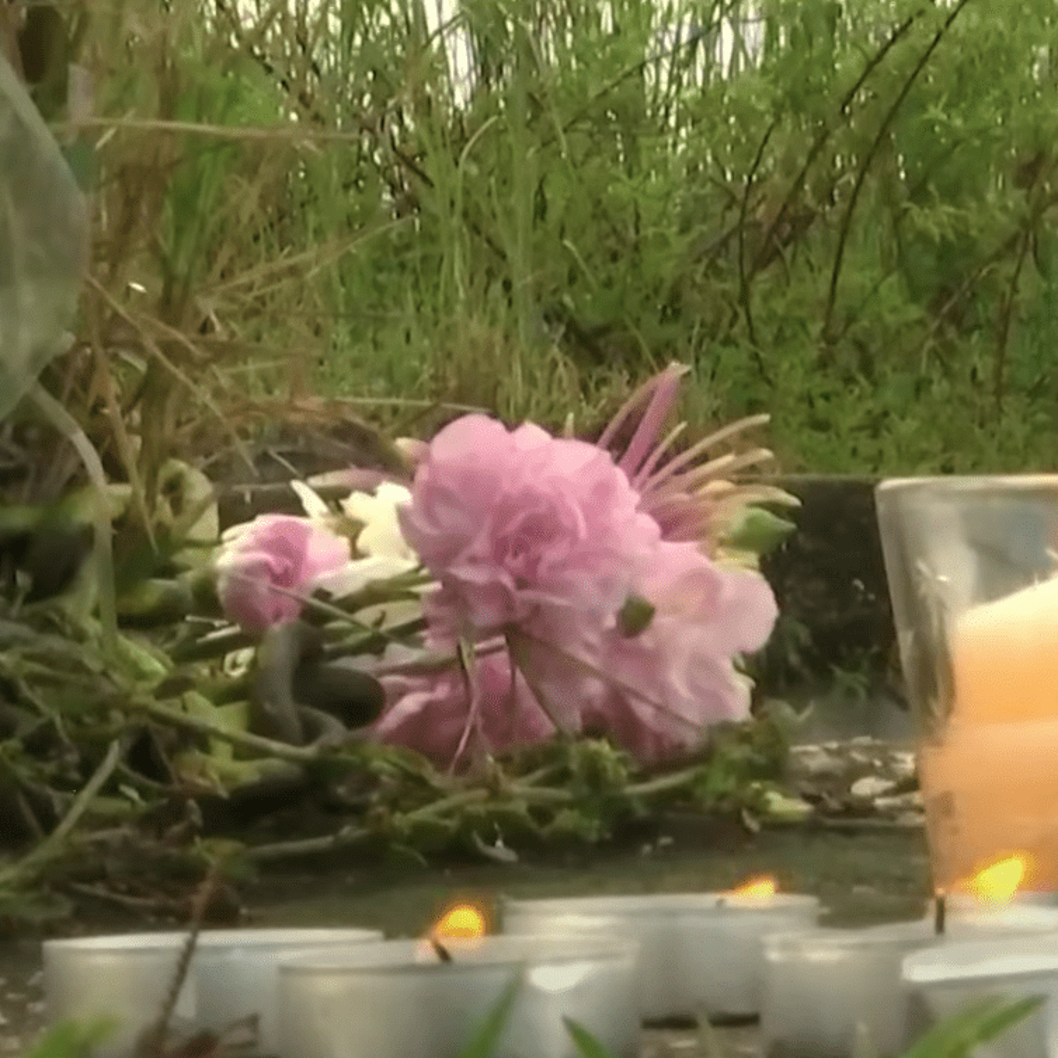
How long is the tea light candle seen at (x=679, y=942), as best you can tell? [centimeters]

About 4.0 cm.

